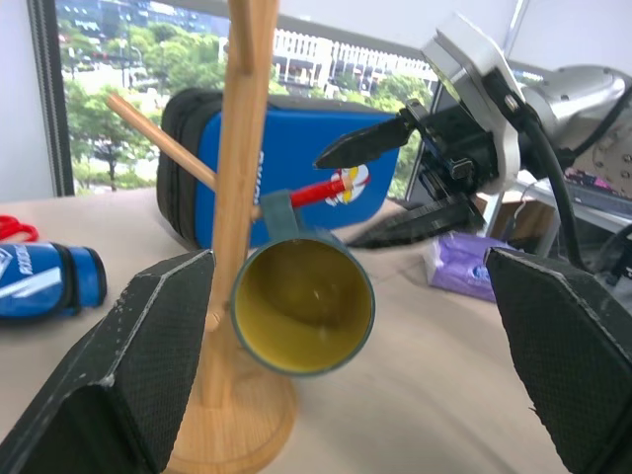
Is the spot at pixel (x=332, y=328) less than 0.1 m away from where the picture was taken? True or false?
false
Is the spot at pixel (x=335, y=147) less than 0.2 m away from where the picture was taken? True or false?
false
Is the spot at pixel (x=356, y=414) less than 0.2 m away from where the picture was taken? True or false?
false
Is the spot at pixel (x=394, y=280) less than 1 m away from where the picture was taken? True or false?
true
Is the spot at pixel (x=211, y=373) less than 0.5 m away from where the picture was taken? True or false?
true
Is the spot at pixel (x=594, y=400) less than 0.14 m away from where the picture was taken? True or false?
true
